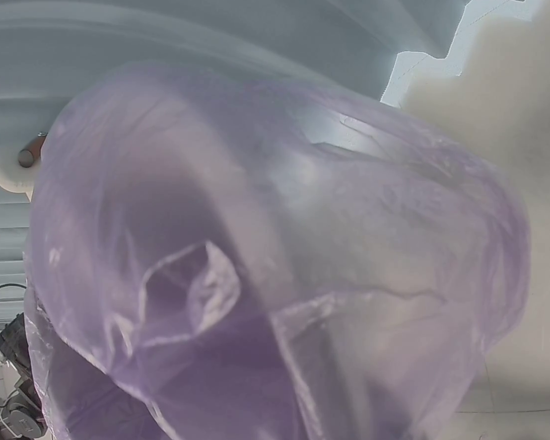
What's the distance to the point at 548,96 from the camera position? Approx. 9.7 in
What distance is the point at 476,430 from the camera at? Approx. 11.4 in
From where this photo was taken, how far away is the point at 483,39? Approx. 13.5 in
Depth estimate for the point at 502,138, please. Approx. 12.8 in
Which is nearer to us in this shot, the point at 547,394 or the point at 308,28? The point at 547,394
